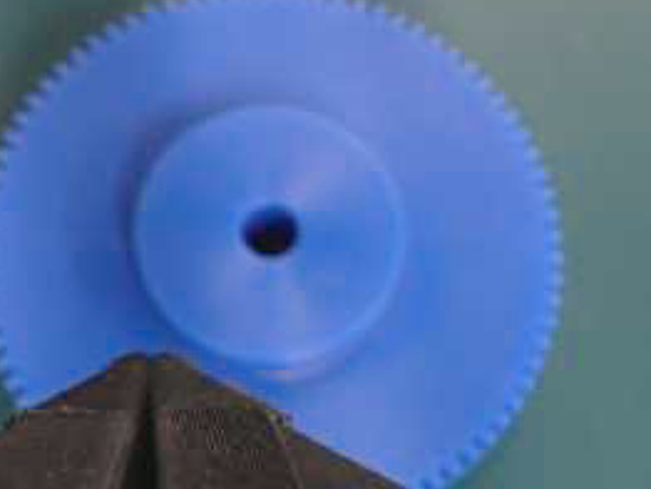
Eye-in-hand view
- distance from camera to point (475, 112): 35.1 centimetres.
- larger camera distance point (167, 480) or point (453, 78): Point (453, 78).
- camera-to-point (490, 98) distance: 35.4 centimetres.
- point (296, 249) distance from point (453, 78): 5.7 centimetres.
- camera range to point (296, 249): 32.7 centimetres.
